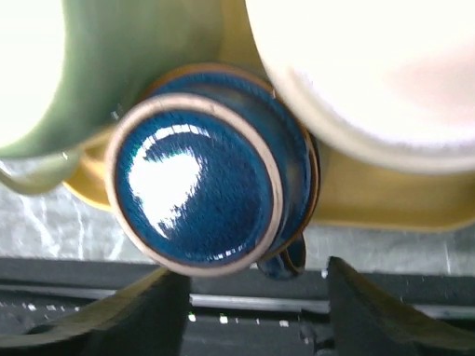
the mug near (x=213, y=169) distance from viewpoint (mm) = 92
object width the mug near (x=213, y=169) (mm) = 59
